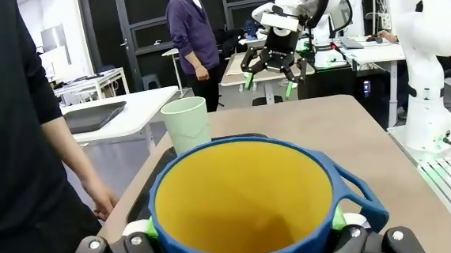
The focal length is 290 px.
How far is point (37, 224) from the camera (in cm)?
35.0
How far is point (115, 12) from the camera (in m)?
4.44
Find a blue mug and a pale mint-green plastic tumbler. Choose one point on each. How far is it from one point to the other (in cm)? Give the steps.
Blue mug: at (244, 206), depth ≈ 14.1 cm
Pale mint-green plastic tumbler: at (184, 115), depth ≈ 49.5 cm
Offset across the image ≈ 11.6 cm
Depth offset = 49.5 − 14.1 = 35.4 cm
Total distance = √(offset across the image² + depth offset²) = √(11.6² + 35.4²) = 37.3 cm
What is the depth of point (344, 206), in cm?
42.0
